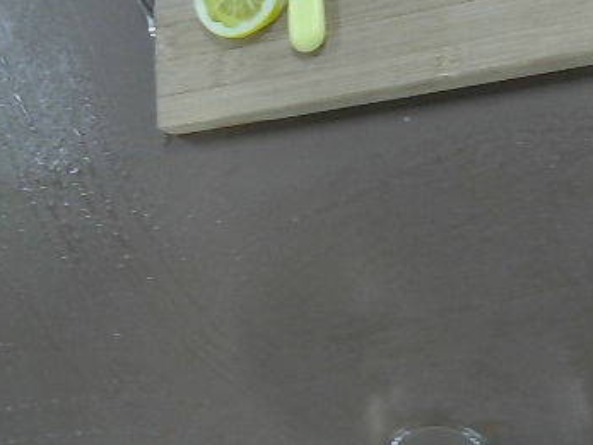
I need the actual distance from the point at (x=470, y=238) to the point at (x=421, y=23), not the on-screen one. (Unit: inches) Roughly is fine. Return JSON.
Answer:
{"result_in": 5}
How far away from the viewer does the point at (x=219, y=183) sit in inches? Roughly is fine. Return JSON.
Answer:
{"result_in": 19}
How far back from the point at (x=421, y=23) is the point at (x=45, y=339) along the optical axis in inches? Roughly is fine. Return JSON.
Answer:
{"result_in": 4}
